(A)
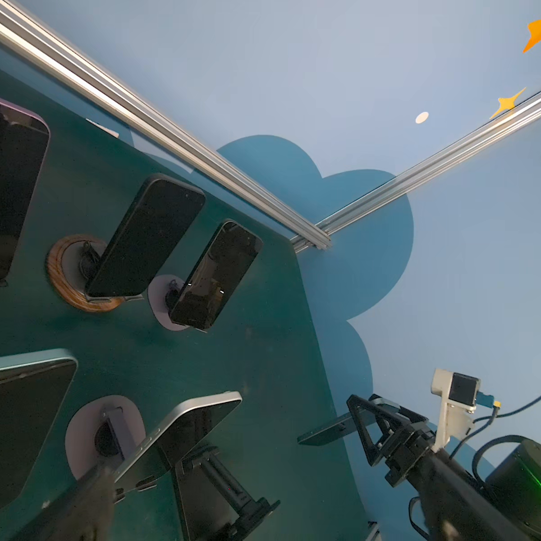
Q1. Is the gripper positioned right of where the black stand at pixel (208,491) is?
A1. Yes.

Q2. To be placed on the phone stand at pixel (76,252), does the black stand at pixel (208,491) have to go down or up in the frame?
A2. up

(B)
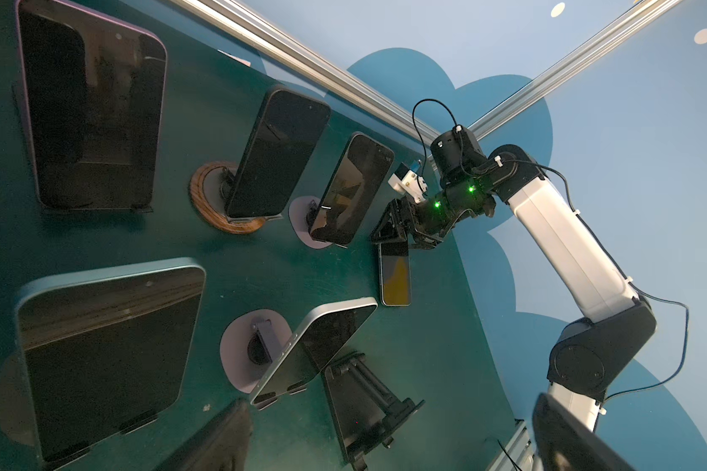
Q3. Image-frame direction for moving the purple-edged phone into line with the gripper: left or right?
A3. right

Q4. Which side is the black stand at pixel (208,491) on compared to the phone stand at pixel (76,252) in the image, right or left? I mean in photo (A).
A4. right

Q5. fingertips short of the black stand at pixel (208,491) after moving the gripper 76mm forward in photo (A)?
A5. Yes.

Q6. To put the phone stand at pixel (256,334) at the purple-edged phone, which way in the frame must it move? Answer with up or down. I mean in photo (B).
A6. up

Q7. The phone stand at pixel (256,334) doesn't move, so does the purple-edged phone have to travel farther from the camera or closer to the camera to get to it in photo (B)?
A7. farther

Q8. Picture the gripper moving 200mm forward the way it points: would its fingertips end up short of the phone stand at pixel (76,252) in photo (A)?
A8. Yes.

